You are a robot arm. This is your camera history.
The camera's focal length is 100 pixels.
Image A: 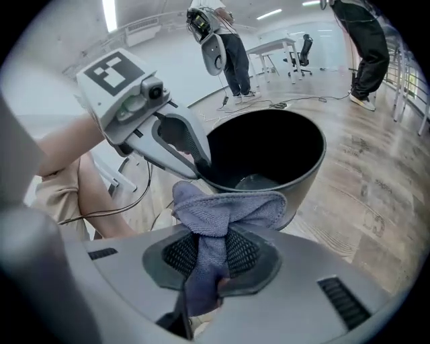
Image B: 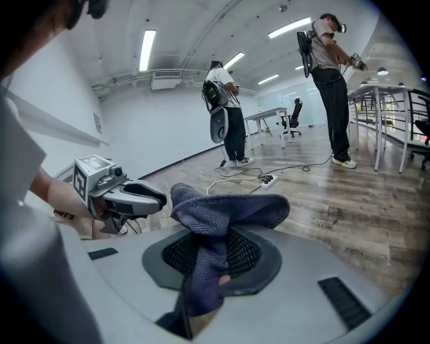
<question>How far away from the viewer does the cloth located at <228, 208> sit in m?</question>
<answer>0.084</answer>
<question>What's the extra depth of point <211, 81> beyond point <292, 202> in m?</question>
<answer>0.395</answer>
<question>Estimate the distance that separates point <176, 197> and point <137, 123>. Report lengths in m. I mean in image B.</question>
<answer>3.542</answer>
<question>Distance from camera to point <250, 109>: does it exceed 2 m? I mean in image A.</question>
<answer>No.</answer>
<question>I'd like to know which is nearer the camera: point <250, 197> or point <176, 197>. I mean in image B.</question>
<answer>point <250, 197></answer>
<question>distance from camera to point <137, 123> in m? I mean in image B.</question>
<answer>2.437</answer>
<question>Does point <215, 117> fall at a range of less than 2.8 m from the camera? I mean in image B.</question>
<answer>Yes.</answer>
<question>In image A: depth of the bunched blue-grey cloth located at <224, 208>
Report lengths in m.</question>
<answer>0.085</answer>
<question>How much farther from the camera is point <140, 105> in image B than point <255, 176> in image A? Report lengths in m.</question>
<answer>2.073</answer>
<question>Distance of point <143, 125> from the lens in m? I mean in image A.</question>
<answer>0.103</answer>
